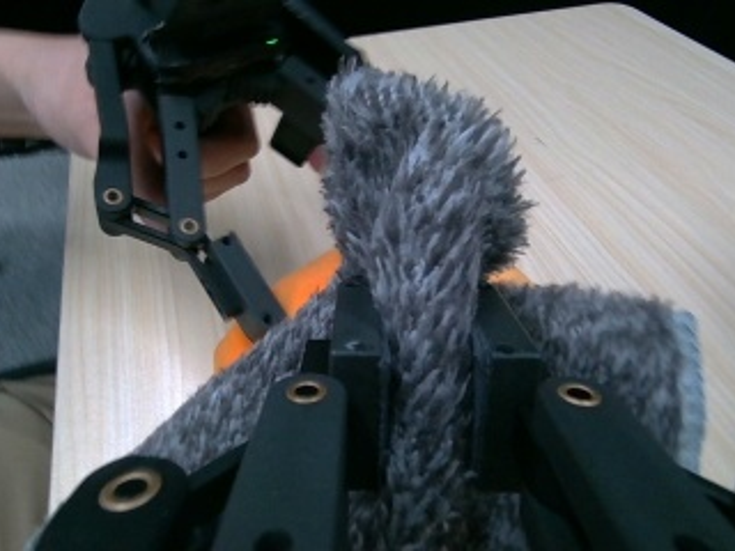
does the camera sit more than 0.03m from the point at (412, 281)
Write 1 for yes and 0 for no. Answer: 1
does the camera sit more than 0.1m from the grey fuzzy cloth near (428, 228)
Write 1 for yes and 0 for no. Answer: 0
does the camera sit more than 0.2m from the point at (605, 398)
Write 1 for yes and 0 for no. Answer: 0
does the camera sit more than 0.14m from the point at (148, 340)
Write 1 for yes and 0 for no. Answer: 1
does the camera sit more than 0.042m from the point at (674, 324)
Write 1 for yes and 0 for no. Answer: 1
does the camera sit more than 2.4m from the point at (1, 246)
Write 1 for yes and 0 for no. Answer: 0
